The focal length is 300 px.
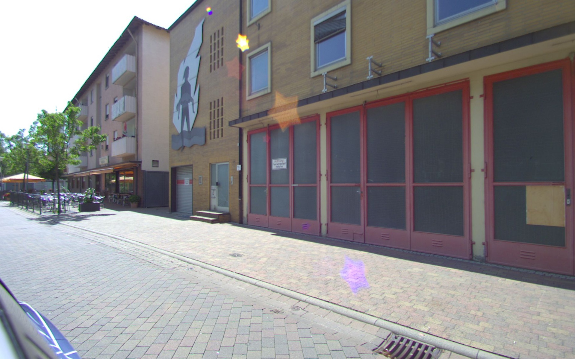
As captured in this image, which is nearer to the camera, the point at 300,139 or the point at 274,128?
the point at 300,139

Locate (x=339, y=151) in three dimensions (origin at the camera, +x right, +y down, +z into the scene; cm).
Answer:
(152, -70, 801)

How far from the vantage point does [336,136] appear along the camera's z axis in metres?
8.19

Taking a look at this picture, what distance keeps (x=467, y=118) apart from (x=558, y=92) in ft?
4.37

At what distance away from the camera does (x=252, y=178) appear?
11099mm

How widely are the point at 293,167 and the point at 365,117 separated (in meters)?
2.82

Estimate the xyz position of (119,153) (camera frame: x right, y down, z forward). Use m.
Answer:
(-11.78, -1.78, 21.56)

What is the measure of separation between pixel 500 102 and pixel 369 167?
9.50 feet

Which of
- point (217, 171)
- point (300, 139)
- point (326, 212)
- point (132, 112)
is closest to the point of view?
point (326, 212)

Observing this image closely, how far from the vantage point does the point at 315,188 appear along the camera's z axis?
872 centimetres

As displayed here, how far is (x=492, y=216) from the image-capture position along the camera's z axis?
5.51 metres

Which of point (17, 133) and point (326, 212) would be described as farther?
point (17, 133)

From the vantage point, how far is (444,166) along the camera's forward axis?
6.15m

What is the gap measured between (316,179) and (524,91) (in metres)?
4.94

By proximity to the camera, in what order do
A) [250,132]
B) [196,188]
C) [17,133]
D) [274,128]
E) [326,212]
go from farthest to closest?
1. [17,133]
2. [196,188]
3. [250,132]
4. [274,128]
5. [326,212]

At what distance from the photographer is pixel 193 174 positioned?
14.5 meters

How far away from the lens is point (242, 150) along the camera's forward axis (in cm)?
1147

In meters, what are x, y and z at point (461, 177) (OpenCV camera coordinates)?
(3.54, -0.01, 5.94)

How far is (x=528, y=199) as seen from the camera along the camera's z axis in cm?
516

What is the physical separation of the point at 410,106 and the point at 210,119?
9.15 metres

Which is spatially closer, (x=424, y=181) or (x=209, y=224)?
(x=424, y=181)

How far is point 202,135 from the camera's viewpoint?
13705mm

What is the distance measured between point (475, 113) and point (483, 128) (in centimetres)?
33
